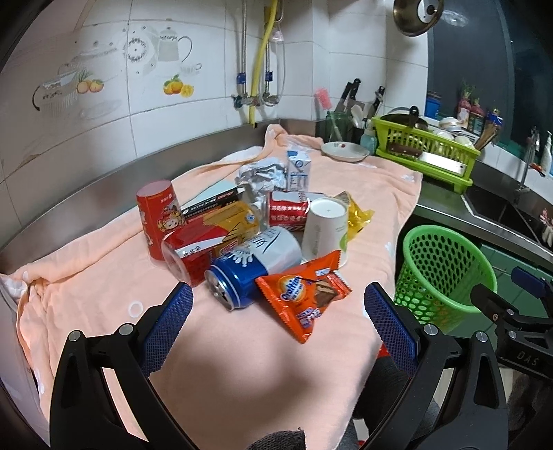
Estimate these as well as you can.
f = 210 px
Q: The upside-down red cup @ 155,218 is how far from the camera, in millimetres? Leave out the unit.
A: 252
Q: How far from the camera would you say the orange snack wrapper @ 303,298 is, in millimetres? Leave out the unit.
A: 206
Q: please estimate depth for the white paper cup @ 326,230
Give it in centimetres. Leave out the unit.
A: 26.3
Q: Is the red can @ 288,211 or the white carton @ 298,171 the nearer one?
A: red can
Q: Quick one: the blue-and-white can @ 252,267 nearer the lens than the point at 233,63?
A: Yes
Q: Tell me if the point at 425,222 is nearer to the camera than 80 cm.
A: Yes
